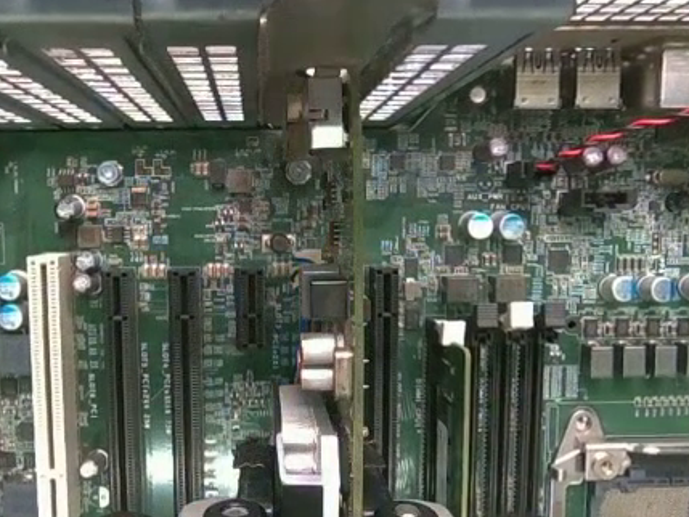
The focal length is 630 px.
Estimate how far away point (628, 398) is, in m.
0.206
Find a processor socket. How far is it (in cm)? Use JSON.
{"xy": [664, 495], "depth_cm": 20.6}
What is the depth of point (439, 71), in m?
0.123
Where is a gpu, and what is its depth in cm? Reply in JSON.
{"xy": [301, 439], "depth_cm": 12.7}
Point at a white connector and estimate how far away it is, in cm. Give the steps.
Location: (50, 376)
Opposite edges: (32, 393), (75, 392)
Size in pixels = sqrt((75 - 32)^2 + (393 - 392)^2) = 43 px
Physical size: about 1.3 cm
Distance from the camera = focal length * physical size / size in pixels = 630 * 1.3 / 43 = 19.0 cm
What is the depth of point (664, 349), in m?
0.198
